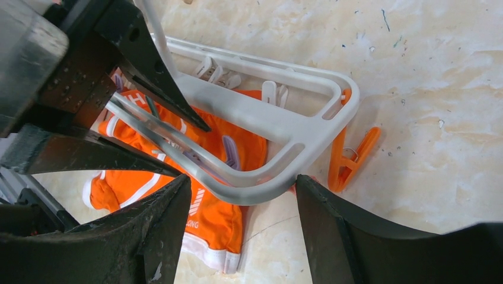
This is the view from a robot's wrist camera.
> Taking x to grow rightward, would the offset dx = x_object - x_centre for the underwear @ (115,187) be negative or positive?
1) positive 2) negative
2)
> Compared with the spot now at the image centre, does the orange clothespin @ (344,165) slip out of the picture later or earlier when the camera turns right?
1) later 2) earlier
1)
> If the orange clothespin @ (344,165) were moved halfway toward the underwear @ (115,187), would it then be right of the underwear @ (115,187) in the camera's view?
1) no 2) yes
2)
> Considering only the underwear @ (115,187) and the orange clothespin @ (344,165), is the underwear @ (115,187) in the background or the foreground?
1) the background 2) the foreground
1)
